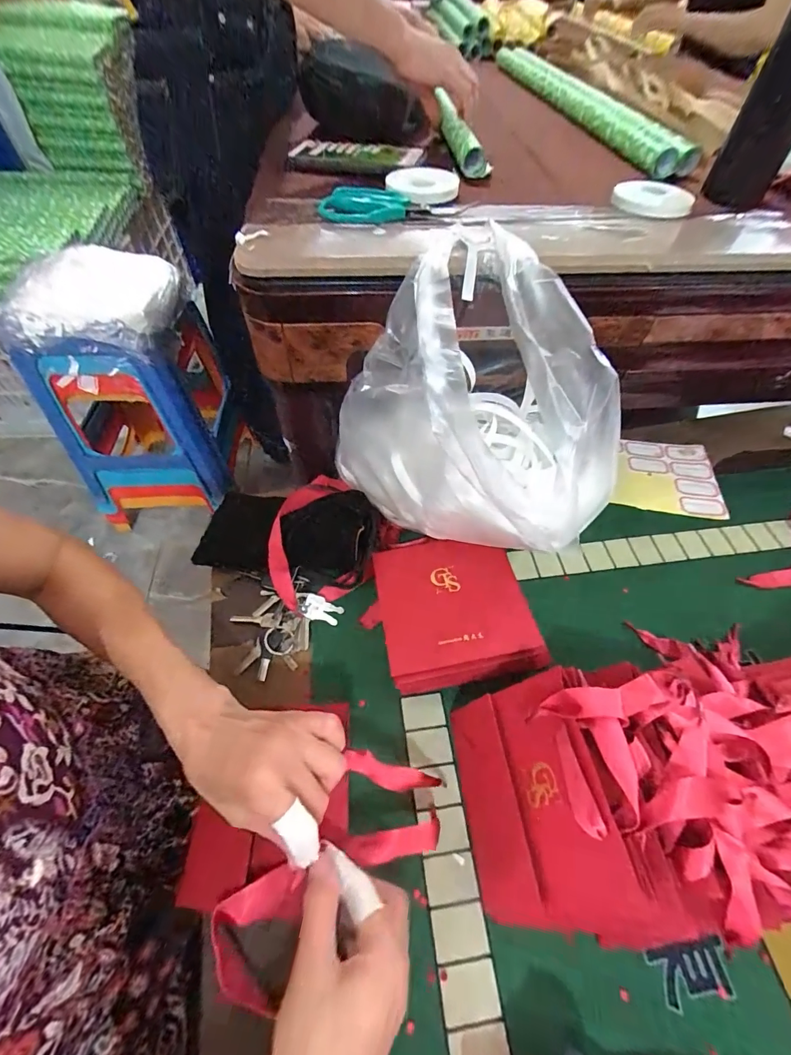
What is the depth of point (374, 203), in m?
0.423
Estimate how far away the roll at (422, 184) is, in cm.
45.4
